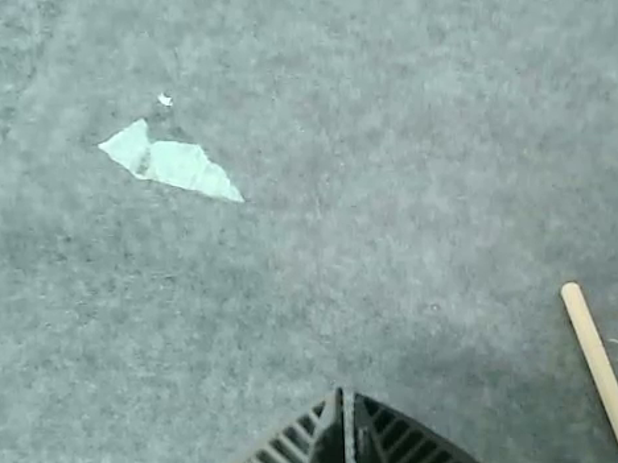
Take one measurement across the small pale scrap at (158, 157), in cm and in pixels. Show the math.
Real span: about 4.0 cm
Edges: (113, 135), (242, 197)
Apparent span = sqrt((242 - 113)^2 + (197 - 135)^2) = 143 px
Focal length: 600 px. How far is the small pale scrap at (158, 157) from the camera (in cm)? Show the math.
Depth = focal length * real span / apparent span = 600 * 4.0 / 143 = 16.8 cm
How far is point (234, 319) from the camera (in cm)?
15.9
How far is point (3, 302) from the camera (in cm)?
15.9
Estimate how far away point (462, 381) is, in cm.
15.8
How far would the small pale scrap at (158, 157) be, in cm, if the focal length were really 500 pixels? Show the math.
Depth = focal length * real span / apparent span = 500 * 4.0 / 143 = 14.0 cm
